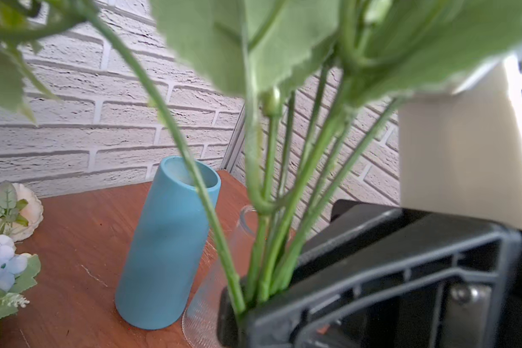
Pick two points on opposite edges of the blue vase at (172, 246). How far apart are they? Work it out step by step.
True size ≈ 8.4 cm
Opposite edges: (134, 234), (201, 255)
Size in pixels = √((201 − 134)² + (255 − 234)²) = 70 px
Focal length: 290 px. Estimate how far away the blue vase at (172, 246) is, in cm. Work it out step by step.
Depth = focal length × true size / size in pixels = 290 × 8.4 / 70 = 34.8 cm
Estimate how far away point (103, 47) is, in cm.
46.8
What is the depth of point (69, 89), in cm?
46.5
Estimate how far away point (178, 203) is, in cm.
31.0
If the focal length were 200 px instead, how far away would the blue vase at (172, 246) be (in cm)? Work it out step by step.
Depth = focal length × true size / size in pixels = 200 × 8.4 / 70 = 24.0 cm
